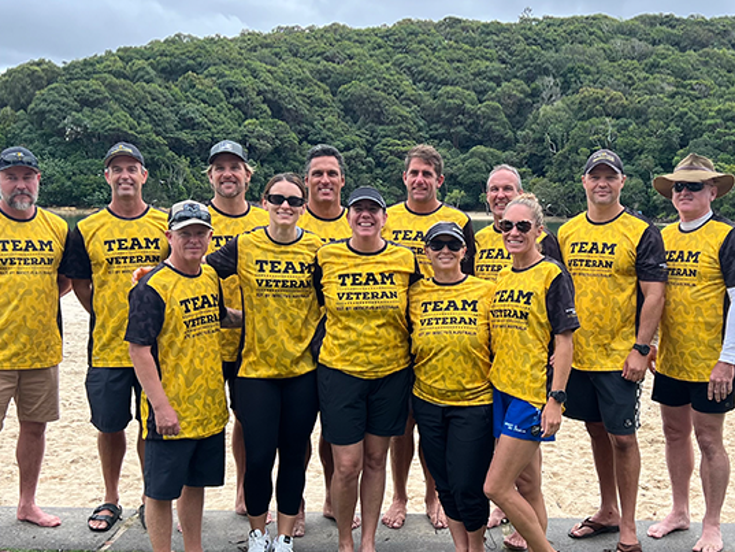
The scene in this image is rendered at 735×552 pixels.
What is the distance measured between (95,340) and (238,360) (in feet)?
3.91

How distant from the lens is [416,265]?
13.8 ft

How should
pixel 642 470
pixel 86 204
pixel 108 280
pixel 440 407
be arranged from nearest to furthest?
pixel 440 407
pixel 108 280
pixel 642 470
pixel 86 204

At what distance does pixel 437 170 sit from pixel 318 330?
1665 mm

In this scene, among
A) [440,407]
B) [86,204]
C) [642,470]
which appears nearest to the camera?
[440,407]

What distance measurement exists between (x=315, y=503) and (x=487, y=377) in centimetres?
297

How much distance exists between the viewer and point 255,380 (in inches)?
163

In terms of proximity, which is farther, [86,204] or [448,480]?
[86,204]

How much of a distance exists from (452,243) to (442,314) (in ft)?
1.41

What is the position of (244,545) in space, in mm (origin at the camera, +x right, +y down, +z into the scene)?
(-855, 1873, 4567)

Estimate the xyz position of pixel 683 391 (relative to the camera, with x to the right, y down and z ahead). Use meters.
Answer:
(2.28, 0.83, 4.69)

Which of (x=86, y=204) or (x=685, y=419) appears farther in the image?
(x=86, y=204)

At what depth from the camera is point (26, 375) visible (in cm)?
477

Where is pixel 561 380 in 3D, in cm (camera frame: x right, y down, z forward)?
(112, 60, 378)

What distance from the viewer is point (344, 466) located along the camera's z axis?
13.6 feet

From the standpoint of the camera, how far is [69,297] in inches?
993

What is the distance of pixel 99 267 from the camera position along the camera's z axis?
4778 mm

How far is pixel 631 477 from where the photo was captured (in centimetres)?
439

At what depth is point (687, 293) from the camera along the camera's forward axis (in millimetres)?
4597

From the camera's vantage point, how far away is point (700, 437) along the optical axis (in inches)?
183

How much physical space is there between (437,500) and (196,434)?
2.05 m

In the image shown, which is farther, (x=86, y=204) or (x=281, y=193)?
(x=86, y=204)

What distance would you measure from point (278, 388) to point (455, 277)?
4.31 feet
